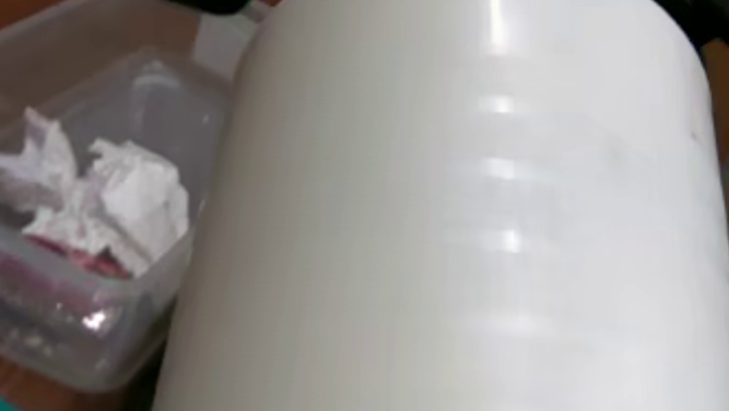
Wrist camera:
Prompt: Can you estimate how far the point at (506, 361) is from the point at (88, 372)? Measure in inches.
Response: Roughly 16.5 inches.

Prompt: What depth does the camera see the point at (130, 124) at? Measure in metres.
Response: Close to 0.598 metres.

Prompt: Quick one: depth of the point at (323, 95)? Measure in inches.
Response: That's 3.1 inches.

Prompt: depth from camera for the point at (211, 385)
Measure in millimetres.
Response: The depth is 71 millimetres.

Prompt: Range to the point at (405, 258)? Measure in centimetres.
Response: It's about 6.7 centimetres away.

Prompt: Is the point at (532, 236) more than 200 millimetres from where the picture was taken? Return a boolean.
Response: False

